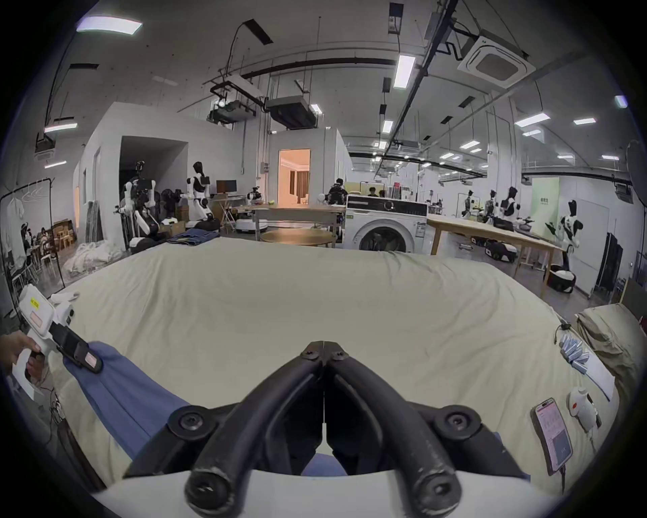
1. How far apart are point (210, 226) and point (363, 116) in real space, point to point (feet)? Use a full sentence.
The segment joining point (210, 226) and point (363, 116) has a length of 25.3 feet.
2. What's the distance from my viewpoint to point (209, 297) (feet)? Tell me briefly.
The camera depth at point (209, 297) is 1.5 feet.
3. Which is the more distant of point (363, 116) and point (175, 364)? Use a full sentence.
Out of point (363, 116) and point (175, 364), the one further from the camera is point (363, 116).
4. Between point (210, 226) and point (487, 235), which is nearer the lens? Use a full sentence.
Between point (487, 235) and point (210, 226), the one closer to the camera is point (487, 235).
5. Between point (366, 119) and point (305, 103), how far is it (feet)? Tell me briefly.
The estimated distance from point (366, 119) to point (305, 103) is 13.0 feet.
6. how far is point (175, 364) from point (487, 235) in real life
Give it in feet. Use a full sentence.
The vector from point (487, 235) to point (175, 364) has a length of 5.8 feet.
